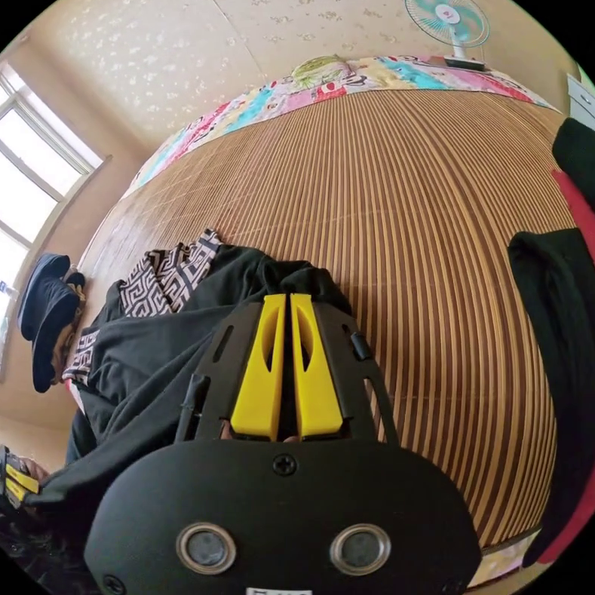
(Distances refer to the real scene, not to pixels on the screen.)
The estimated distance from the point at (324, 255) to the point at (225, 263) is 141 mm.
The point at (324, 255) sits 251 mm from the camera.
In this image, the point at (150, 231) is behind the point at (225, 263) by roughly 207 mm.
Of the two, the point at (408, 127) and the point at (325, 224), the one nearest the camera is the point at (325, 224).
The point at (372, 139) is at a depth of 335 mm.
The distance between the camera and the point at (412, 136) comes out to 306 mm.
